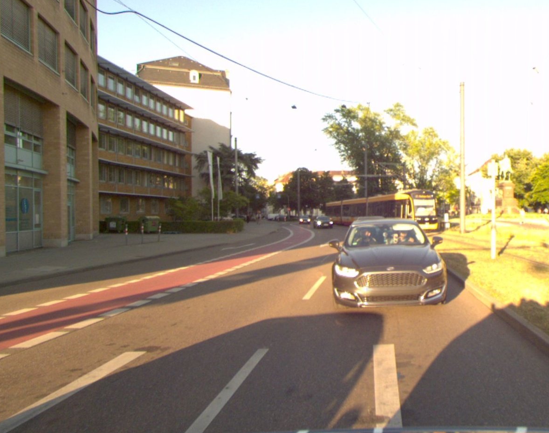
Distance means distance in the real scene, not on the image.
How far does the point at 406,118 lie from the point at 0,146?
60585 mm

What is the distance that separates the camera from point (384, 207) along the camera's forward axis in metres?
37.7

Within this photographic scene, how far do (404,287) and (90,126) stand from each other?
2714cm

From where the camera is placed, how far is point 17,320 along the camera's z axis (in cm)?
885

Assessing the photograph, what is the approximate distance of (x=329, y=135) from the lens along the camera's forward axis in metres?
67.9

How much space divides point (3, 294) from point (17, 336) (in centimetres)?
554

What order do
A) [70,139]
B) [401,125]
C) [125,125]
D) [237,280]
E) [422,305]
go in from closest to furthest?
[422,305] < [237,280] < [70,139] < [125,125] < [401,125]

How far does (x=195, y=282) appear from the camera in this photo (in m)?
12.2

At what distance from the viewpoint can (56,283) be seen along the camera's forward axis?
45.7ft

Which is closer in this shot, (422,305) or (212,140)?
(422,305)

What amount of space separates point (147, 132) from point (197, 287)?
45.9 meters

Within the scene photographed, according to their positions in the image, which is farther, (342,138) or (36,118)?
(342,138)

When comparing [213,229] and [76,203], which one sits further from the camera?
[213,229]

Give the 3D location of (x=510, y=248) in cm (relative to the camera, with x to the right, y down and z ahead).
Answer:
(1063, 145, 1708)

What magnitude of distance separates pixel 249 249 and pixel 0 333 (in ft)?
50.5

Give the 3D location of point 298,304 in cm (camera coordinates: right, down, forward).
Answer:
(57, 166, 813)

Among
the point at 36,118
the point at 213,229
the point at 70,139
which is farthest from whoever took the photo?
the point at 213,229

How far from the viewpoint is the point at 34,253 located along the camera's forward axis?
68.6 feet

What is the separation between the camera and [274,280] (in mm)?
11541

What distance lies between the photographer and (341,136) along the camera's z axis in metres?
65.5

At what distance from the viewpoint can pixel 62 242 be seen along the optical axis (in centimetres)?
2362

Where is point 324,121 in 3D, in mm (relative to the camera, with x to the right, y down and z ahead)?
(8664, -15180, 67422)

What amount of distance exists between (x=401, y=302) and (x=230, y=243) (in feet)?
76.2
